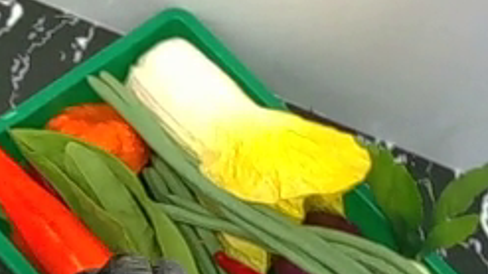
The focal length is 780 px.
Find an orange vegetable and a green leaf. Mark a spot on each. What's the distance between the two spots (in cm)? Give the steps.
Orange vegetable: pixel (97, 125), depth ≈ 56.3 cm
Green leaf: pixel (475, 182), depth ≈ 54.7 cm
Difference across the image ≈ 27.2 cm
Depth difference = 56.3 - 54.7 = 1.6 cm
Straight-line distance = √(difference across the image² + depth difference²) = √(27.2² + 1.6²) = 27.2 cm
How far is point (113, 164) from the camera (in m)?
0.53
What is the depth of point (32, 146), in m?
0.54
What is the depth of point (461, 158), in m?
0.67
